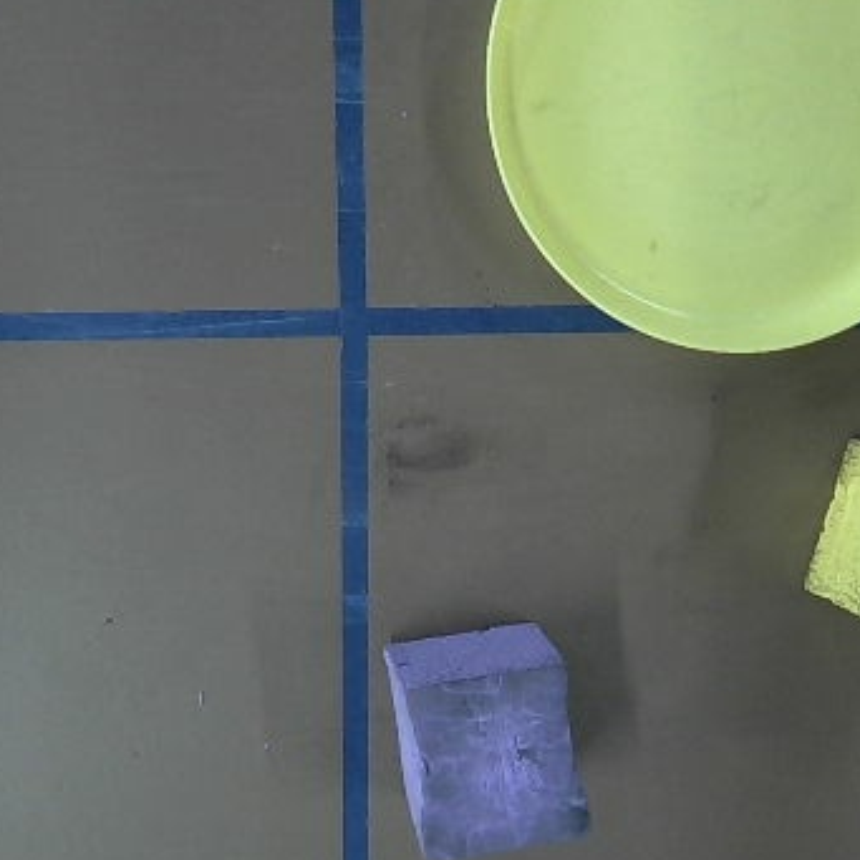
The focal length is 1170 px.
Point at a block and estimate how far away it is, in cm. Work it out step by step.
Location: (482, 699)
Edges: (470, 634), (505, 851)
Apparent size = √((505 - 470)² + (851 - 634)²) = 220 px
True size ≈ 7.7 cm
Depth = focal length × true size / apparent size = 1170 × 7.7 / 220 = 41.0 cm
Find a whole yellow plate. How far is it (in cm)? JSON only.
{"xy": [752, 114], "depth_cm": 41.3}
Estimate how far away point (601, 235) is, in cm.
41.6
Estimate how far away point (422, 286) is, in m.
0.42
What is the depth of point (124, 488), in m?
0.43
